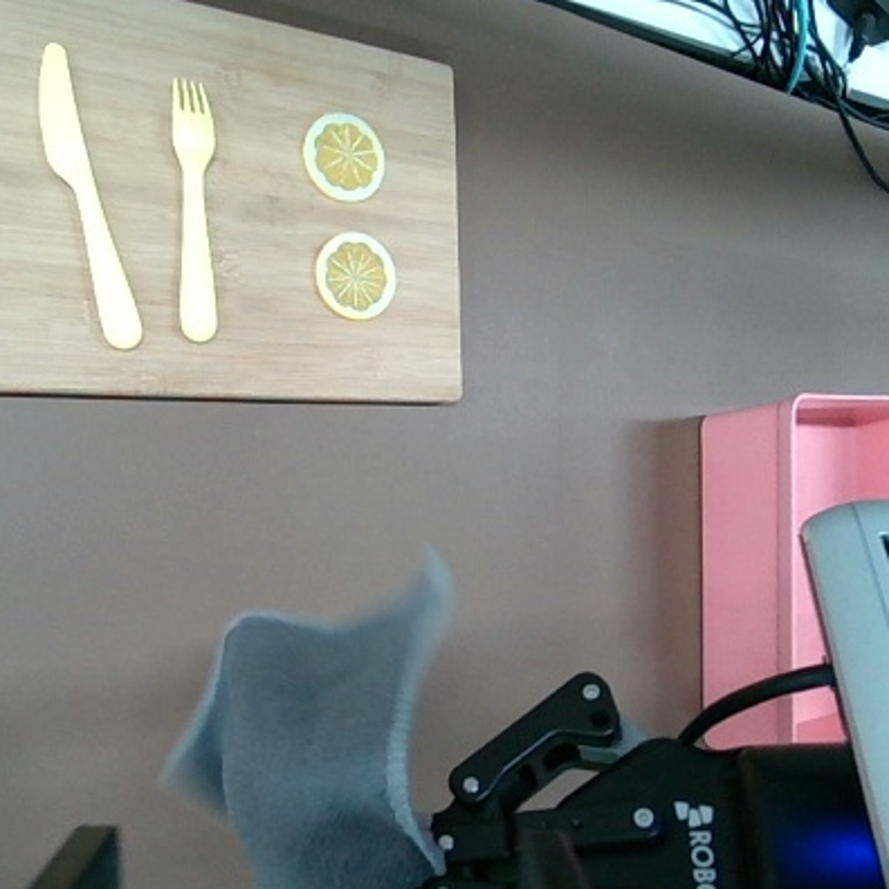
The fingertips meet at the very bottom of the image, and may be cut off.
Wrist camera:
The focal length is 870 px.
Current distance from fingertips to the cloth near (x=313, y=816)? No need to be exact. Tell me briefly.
It measures 2 inches.

